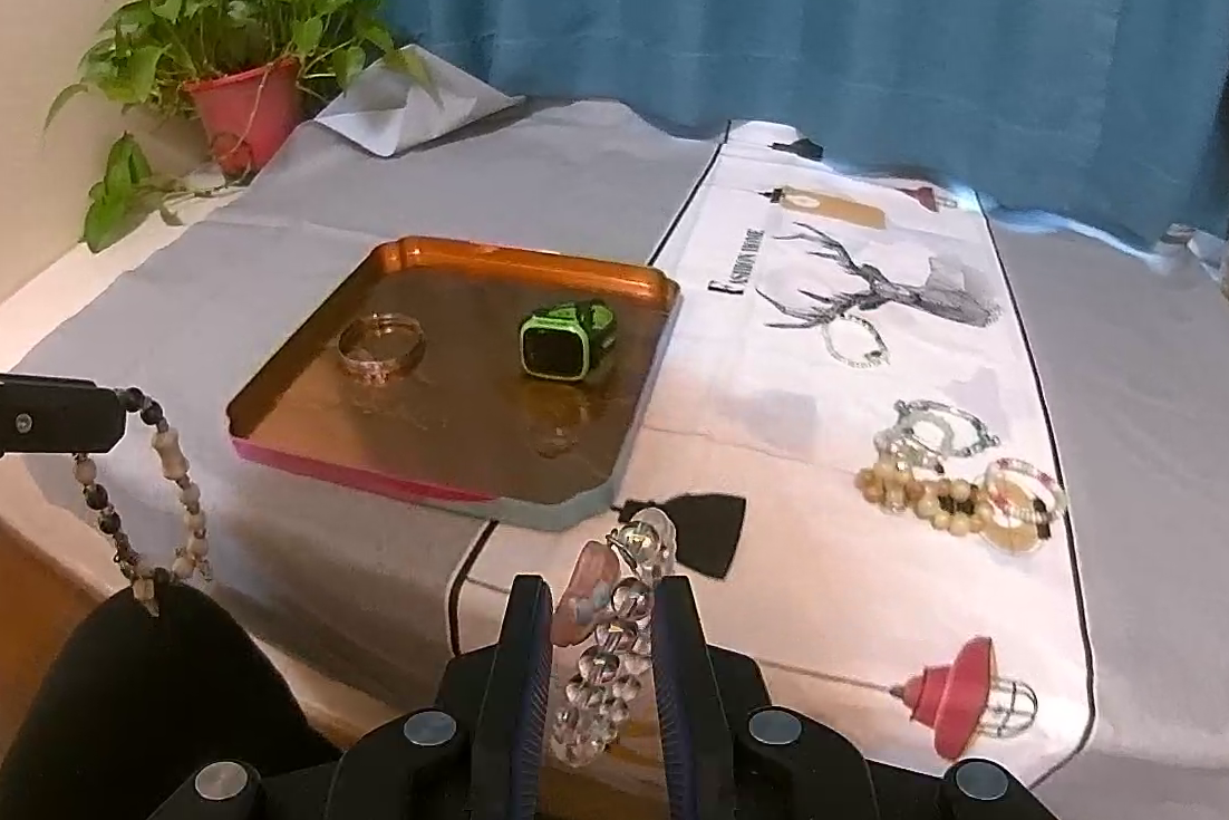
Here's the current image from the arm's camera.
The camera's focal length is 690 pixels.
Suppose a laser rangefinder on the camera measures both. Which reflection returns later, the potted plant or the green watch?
the potted plant
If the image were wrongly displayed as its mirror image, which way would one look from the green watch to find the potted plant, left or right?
right
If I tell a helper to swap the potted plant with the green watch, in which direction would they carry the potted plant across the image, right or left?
right
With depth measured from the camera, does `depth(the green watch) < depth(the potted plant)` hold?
yes
